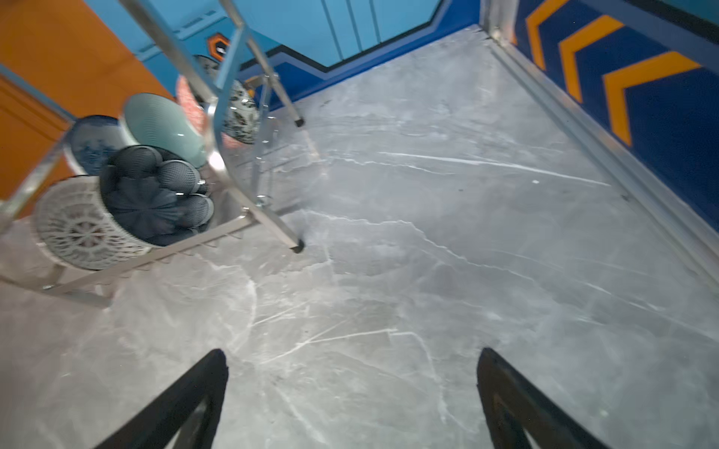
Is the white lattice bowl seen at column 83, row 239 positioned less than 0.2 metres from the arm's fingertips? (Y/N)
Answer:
N
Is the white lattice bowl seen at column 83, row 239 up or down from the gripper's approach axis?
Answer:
down
